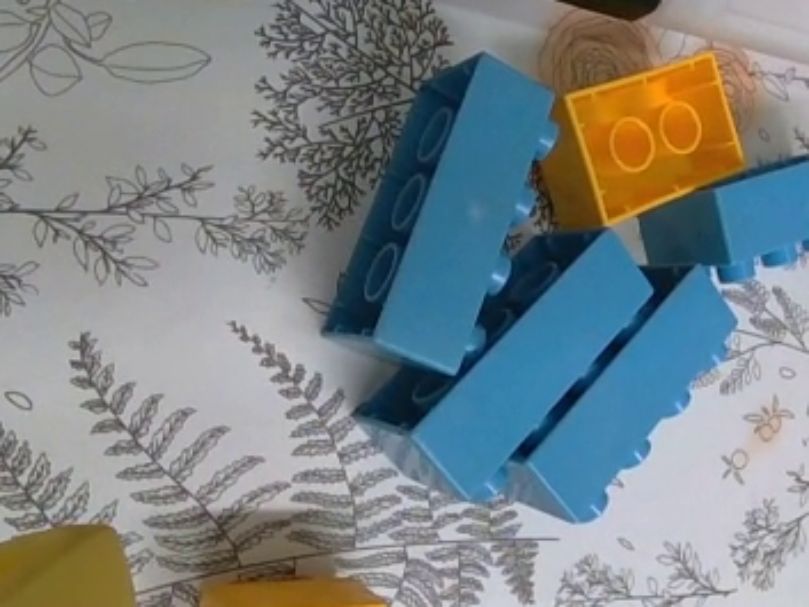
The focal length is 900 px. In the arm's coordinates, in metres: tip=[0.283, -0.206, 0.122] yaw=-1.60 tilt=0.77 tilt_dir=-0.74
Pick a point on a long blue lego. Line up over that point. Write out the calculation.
Long blue lego: pixel (564, 473)
Where the gripper would land: (257, 449)
Offset right in the picture ≈ 0.055 m
Offset up in the picture ≈ -0.005 m
Picture right, in the arm's axes = (cos(yaw), sin(yaw)) = (cos(-1.60), sin(-1.60)) = (-0.029, -1.000)
Picture up, in the arm's axes = (-sin(yaw), cos(yaw)) = (1.000, -0.029)
Move = offset right × picture right + offset up × picture up = 0.055 × (-0.029, -1.000) + (-0.005) × (1.000, -0.029) = (-0.007, -0.055) m
Target = tip + move = (0.283, -0.206) + (-0.007, -0.055) = (0.276, -0.261) m
Distance to move = √((-0.007)² + (-0.055)²) = 0.055 m
Lined up to begin with (within 0.02 m)? 0.055 ≥ 0.02, so no
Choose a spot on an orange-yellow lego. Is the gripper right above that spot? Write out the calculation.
Orange-yellow lego: pixel (652, 136)
Where the gripper would land: (257, 449)
Offset right in the picture ≈ 0.087 m
Offset up in the picture ≈ 0.071 m
Picture right, in the arm's axes = (cos(yaw), sin(yaw)) = (cos(-1.60), sin(-1.60)) = (-0.029, -1.000)
Picture up, in the arm's axes = (-sin(yaw), cos(yaw)) = (1.000, -0.029)
Move = offset right × picture right + offset up × picture up = 0.087 × (-0.029, -1.000) + 0.071 × (1.000, -0.029) = (0.068, -0.089) m
Target = tip + move = (0.283, -0.206) + (0.068, -0.089) = (0.351, -0.295) m
Distance to move = √(0.068² + (-0.089)²) = 0.112 m
Lined up (within 0.02 m)? 0.112 ≥ 0.02, so no
